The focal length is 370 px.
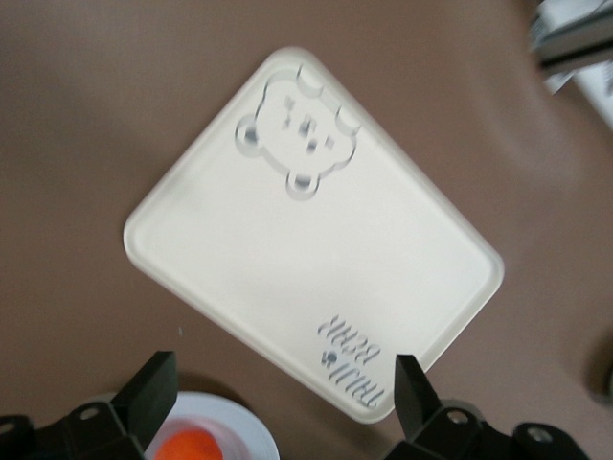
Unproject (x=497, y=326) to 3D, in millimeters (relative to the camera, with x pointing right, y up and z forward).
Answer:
(247, -121, 485)

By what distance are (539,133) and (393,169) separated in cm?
19.5

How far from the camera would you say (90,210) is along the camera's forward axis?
1.169 ft

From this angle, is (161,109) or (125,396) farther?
(161,109)

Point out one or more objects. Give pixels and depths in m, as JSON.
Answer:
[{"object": "tray", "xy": [316, 241], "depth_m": 0.408}, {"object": "orange", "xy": [187, 445], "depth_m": 0.382}]

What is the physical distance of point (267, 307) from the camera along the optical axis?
0.409 m

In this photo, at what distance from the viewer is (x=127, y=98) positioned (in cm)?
34.6

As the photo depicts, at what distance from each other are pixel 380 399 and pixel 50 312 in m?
0.382

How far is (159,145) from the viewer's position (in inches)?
14.15

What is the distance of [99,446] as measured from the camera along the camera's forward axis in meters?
0.088

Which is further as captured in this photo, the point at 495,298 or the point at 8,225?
the point at 495,298

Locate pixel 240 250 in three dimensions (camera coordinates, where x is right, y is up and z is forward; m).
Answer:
(-0.072, -0.017, 0.392)

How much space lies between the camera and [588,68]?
0.433m

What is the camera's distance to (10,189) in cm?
33.9

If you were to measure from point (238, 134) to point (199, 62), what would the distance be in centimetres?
7.5

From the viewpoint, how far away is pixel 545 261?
1.583 feet

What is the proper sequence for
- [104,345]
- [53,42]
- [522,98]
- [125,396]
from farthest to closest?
[522,98] > [104,345] > [53,42] > [125,396]

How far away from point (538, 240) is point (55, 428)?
523 mm
